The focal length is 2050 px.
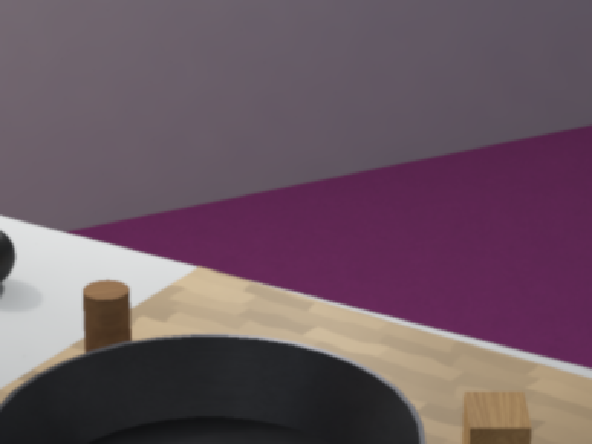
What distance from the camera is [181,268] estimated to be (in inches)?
55.71

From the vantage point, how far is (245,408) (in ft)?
3.989

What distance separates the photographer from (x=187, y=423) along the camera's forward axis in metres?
1.210

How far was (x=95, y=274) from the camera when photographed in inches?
55.33

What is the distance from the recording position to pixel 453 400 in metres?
1.245

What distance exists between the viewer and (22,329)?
132.9cm

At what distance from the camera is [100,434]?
1.194m

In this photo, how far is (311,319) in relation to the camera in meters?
1.344
